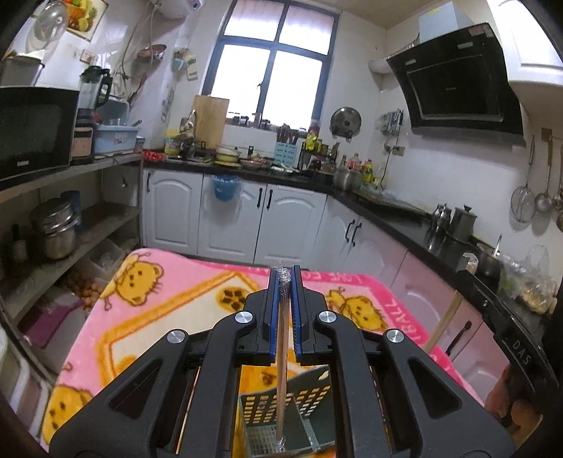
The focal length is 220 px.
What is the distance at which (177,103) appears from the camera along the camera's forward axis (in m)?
1.53

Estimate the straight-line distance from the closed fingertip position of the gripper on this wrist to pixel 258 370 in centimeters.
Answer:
27.8

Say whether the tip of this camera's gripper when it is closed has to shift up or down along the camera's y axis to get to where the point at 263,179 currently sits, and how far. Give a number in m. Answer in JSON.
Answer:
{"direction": "up", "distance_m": 0.312}

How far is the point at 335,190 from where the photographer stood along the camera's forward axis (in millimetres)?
1362

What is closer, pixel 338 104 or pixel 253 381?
pixel 253 381

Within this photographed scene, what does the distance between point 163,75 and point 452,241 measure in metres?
2.11

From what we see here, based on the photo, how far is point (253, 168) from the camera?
146.7 cm

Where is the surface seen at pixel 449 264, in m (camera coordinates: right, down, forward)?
(0.481, 0.113, 0.476)

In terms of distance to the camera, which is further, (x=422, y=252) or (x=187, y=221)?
(x=187, y=221)

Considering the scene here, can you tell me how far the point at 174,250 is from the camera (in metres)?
1.43

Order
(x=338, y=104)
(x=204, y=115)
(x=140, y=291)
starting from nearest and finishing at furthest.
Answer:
(x=140, y=291)
(x=204, y=115)
(x=338, y=104)

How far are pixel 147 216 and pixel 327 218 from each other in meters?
1.22

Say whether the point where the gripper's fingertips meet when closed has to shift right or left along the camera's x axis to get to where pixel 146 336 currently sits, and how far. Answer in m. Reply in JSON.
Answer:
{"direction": "left", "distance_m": 0.247}

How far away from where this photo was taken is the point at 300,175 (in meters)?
1.68

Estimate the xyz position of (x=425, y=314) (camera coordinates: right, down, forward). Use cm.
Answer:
(44.8, 27.8, 52.3)

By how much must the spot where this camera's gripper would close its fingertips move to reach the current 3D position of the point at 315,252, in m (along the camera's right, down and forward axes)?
(0.245, 0.162, 1.393)

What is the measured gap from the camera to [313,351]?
0.07 m

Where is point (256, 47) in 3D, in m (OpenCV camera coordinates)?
(-0.236, -1.695, 1.556)

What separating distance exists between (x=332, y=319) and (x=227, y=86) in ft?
6.92

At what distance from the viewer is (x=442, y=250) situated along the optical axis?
585 millimetres

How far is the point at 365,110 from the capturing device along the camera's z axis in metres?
1.77

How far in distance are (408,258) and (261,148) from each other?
1490 mm

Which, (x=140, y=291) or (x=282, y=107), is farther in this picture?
(x=282, y=107)

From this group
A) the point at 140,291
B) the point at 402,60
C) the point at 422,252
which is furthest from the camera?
the point at 402,60

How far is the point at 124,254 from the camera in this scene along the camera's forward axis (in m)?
0.95

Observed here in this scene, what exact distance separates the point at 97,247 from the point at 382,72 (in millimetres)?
2633
